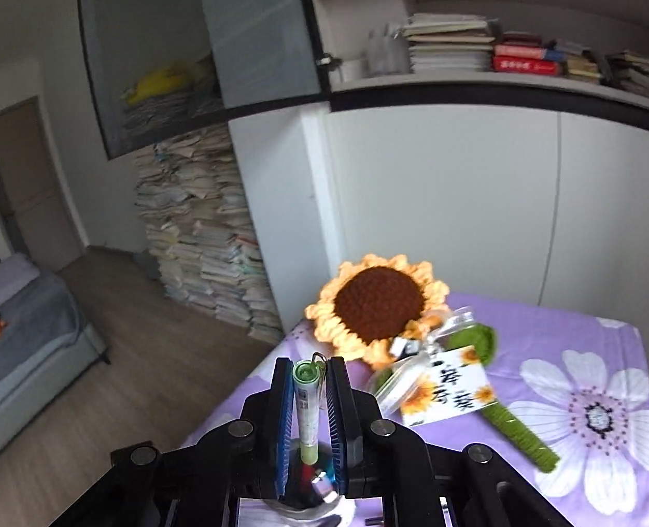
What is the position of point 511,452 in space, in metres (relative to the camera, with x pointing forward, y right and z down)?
(0.256, 0.206, 0.198)

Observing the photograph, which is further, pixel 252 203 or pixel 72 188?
pixel 72 188

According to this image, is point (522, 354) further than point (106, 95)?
Yes

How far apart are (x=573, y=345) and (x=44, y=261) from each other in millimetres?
4114

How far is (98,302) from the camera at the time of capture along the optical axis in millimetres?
1805

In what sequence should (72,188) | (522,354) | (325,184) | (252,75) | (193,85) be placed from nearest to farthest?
(522,354)
(193,85)
(252,75)
(325,184)
(72,188)

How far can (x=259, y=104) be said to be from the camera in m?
0.52

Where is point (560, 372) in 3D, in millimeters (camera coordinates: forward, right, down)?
(326, 320, 139)

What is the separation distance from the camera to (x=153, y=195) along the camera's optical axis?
1.27 metres

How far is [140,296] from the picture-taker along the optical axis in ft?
5.80

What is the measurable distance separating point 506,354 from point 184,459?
43.5 cm

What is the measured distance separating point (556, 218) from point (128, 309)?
2040 mm

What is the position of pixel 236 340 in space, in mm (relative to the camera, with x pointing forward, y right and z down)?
(1299, -376, 325)

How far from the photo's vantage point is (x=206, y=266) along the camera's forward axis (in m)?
1.30

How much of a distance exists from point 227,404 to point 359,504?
22.0cm

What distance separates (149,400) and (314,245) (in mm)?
899

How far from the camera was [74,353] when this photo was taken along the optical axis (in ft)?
3.41

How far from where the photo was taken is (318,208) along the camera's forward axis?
0.76 metres

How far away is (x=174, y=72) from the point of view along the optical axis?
38.1 centimetres

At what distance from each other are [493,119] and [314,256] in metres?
0.55

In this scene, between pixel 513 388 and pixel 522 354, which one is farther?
pixel 522 354

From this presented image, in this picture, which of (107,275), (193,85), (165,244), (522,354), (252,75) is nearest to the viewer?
(522,354)

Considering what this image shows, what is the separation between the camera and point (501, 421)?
278 millimetres
